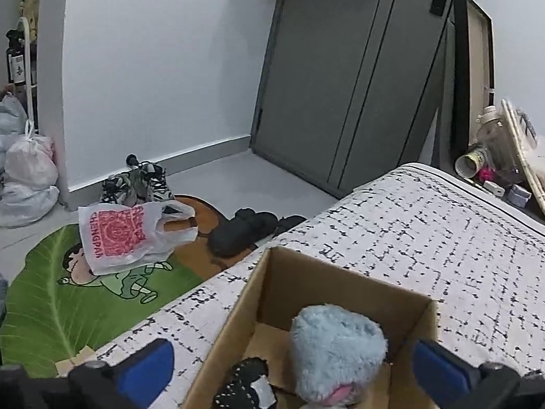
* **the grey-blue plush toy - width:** 74 mm.
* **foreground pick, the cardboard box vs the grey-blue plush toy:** The grey-blue plush toy.
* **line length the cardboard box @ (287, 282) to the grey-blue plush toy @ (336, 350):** 89 mm.
